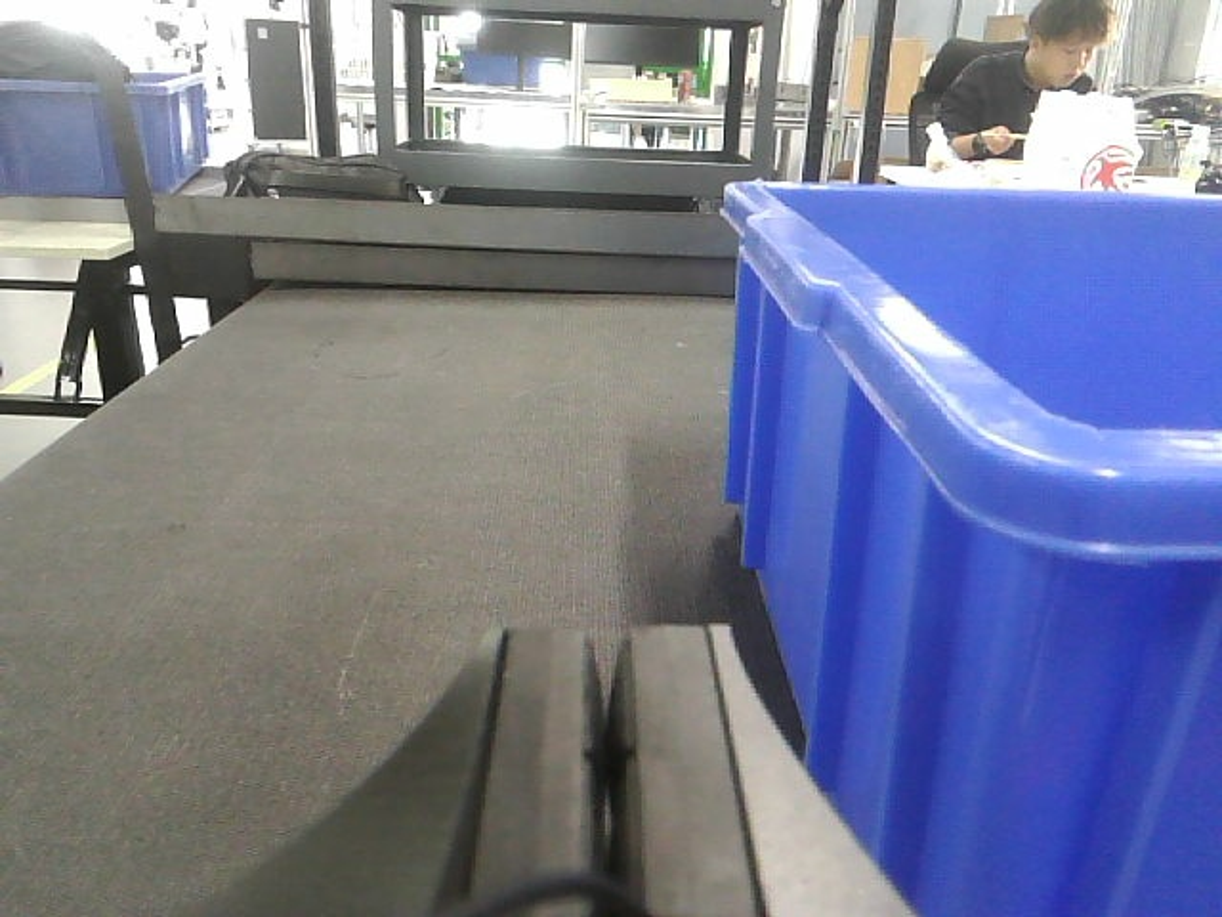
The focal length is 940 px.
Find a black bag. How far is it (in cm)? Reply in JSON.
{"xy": [256, 172], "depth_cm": 117.9}
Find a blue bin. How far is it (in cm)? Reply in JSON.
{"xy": [974, 467], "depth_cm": 16.4}
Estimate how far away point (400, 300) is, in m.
0.930
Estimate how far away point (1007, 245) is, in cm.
46.8
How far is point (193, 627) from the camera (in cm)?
40.3
